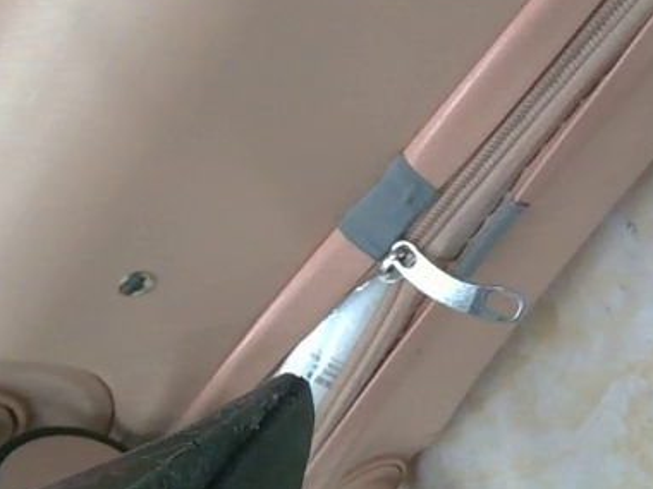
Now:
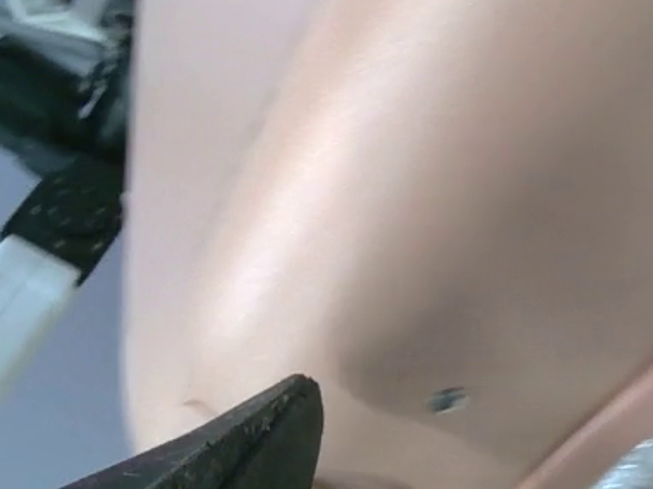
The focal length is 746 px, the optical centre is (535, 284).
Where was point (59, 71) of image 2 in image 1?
out of view
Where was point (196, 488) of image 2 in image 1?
on the gripper
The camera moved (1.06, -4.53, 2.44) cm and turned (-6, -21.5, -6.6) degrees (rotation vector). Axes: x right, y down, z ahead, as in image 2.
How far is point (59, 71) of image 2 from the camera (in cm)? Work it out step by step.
Same point in image 1: out of view, so can't triangulate
Depth by eye ≈ 50.6 cm
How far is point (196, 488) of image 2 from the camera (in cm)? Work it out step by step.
Same point in image 1: it moves with the camera, so can't triangulate
Depth by eye ≈ 9.2 cm
